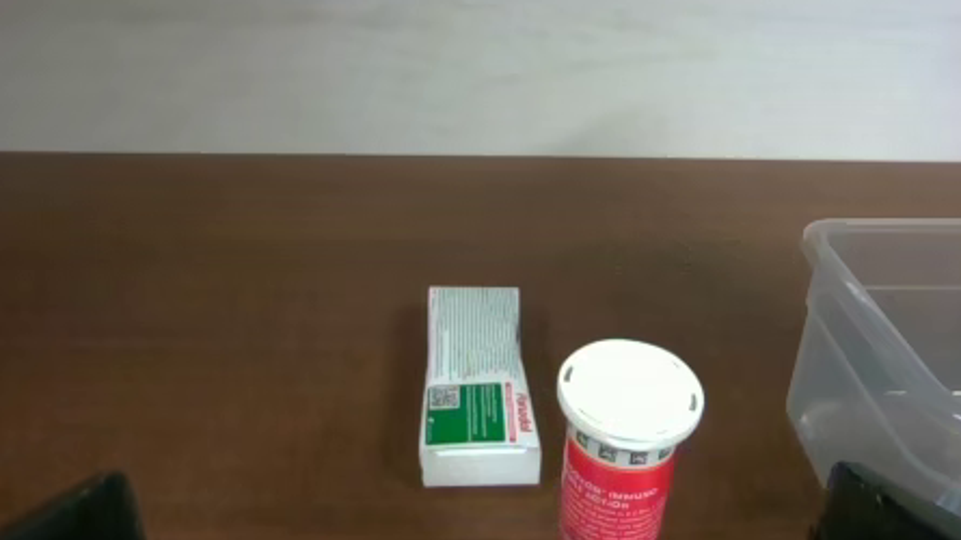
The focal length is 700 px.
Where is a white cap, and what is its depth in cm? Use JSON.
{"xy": [629, 392], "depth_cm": 16.2}
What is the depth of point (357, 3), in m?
0.560
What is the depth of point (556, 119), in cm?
60.8
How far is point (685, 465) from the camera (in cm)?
32.1
